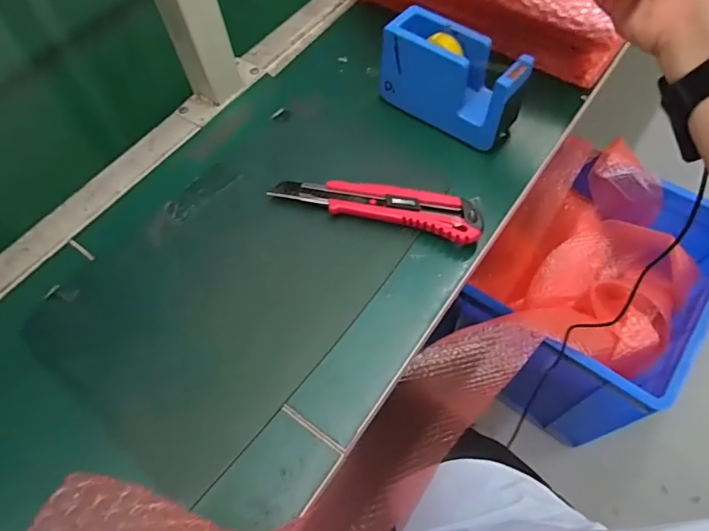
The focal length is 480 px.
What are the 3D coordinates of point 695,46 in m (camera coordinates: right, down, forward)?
(0.222, -0.143, 0.314)

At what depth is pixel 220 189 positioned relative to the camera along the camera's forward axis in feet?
1.46

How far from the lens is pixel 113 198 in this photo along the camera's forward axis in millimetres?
442

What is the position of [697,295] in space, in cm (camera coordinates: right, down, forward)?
(56.5, 4.9, 79.5)

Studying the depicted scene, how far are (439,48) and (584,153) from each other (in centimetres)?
64.9

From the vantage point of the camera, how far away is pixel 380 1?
556 mm

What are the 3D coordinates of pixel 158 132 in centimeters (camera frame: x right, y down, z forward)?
(-19.5, -13.2, 48.0)

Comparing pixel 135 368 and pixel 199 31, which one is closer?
pixel 135 368

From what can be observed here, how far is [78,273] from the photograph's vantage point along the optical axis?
15.91 inches

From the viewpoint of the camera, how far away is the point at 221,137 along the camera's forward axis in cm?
47.6

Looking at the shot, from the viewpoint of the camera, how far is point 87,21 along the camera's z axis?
0.77m

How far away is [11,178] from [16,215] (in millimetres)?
67

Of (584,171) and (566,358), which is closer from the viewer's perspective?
(566,358)

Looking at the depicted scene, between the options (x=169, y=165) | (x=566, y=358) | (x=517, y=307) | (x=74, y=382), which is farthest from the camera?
(x=517, y=307)

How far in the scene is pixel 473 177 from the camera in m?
0.45

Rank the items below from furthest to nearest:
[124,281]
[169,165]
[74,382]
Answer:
[169,165], [124,281], [74,382]

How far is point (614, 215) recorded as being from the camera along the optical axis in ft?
3.04

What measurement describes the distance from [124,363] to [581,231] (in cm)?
86.7

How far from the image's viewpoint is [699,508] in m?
0.95

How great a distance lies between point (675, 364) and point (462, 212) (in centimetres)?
56.8

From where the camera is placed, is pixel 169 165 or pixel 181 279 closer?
pixel 181 279

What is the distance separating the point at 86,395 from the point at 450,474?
1.200 ft
